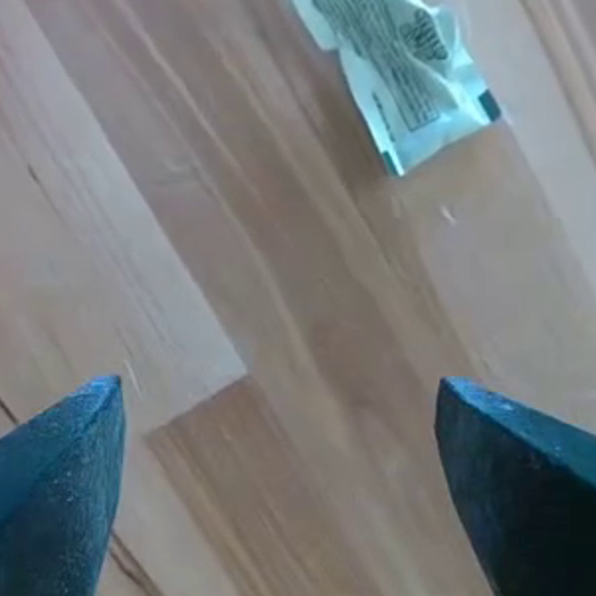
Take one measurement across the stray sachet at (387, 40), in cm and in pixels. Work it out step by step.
Real span: about 2.8 cm
Opposite edges: (342, 66), (444, 8)
Span in the image = sqrt((444 - 342)^2 + (66 - 8)^2) = 117 px
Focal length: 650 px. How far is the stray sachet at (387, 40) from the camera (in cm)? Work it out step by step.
Depth = focal length * real span / span in the image = 650 * 2.8 / 117 = 15.6 cm
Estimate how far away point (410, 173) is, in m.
0.164
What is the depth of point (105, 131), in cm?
15.8
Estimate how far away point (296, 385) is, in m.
0.167
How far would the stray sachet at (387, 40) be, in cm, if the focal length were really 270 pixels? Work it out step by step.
Depth = focal length * real span / span in the image = 270 * 2.8 / 117 = 6.5 cm
